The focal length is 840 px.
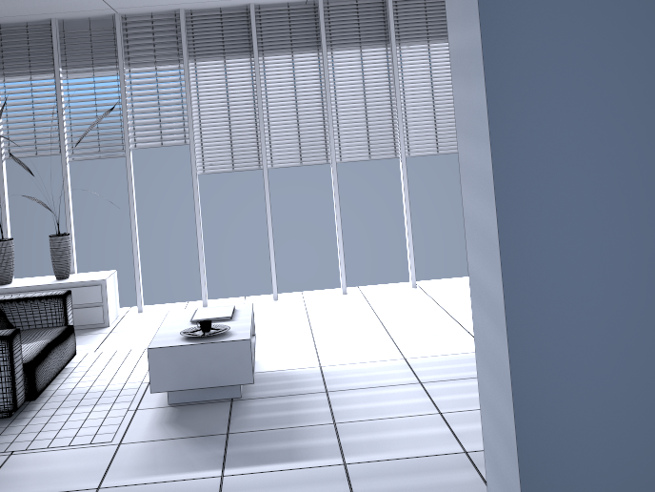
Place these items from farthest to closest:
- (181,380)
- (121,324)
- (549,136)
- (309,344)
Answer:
(121,324) → (309,344) → (181,380) → (549,136)

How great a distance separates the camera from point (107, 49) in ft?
28.2

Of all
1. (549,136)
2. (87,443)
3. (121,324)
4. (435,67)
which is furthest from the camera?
(435,67)

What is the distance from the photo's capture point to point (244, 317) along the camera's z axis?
605 cm

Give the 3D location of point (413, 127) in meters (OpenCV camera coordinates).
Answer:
(0.90, -1.24, 8.75)

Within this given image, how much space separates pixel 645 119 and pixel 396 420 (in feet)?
9.29

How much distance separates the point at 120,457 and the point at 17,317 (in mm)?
2473

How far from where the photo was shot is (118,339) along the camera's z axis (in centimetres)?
748

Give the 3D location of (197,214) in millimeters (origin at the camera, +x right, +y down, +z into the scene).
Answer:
(-1326, -325, 8564)

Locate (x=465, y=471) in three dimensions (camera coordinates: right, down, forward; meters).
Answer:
(0.64, 1.04, 4.15)

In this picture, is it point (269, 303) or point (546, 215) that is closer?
point (546, 215)

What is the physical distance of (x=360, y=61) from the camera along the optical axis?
864cm

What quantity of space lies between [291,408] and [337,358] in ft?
3.68

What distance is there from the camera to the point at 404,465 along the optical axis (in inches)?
168

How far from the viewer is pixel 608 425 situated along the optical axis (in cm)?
258

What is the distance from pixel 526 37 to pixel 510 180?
1.38 ft

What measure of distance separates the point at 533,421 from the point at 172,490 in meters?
2.19

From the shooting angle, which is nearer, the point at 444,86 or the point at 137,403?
the point at 137,403

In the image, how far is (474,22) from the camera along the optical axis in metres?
2.10

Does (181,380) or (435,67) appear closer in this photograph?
(181,380)

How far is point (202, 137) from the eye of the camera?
28.2 feet

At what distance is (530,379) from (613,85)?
89cm

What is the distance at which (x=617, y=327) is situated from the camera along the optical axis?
2.55 metres
